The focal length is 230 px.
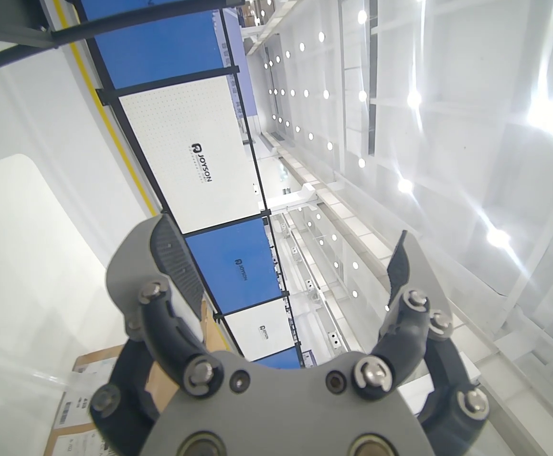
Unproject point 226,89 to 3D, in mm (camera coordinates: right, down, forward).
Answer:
(-464, -1288, 2068)

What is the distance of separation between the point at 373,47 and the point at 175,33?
988.8cm

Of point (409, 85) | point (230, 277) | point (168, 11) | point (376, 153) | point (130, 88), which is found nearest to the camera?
point (168, 11)

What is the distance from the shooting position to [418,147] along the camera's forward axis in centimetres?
815.2

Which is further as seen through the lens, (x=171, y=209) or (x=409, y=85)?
(x=409, y=85)

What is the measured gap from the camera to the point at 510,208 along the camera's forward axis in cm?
590.3

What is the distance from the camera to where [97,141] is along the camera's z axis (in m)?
1.734

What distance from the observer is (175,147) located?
7.358ft

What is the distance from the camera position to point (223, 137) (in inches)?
89.90

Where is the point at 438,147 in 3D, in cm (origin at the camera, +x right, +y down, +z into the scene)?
(560.6, -278.8, 742.2)

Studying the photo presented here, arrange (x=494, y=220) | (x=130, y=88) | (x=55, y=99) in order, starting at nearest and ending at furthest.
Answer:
(x=55, y=99)
(x=130, y=88)
(x=494, y=220)

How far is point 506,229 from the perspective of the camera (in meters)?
6.139

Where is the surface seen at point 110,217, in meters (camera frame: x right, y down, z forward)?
(-1.226, -0.074, 1.700)

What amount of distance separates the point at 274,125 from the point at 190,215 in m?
15.012

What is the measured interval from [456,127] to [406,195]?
127.13 inches

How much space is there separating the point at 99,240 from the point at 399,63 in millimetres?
10281

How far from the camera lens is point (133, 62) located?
1836 mm

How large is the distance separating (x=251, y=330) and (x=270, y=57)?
1624.7 cm

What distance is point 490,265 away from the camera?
22.529ft

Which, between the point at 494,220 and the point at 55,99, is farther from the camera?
the point at 494,220

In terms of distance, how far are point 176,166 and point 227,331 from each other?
271.7cm

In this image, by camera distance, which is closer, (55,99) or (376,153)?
(55,99)

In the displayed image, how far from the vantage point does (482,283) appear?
7146 mm
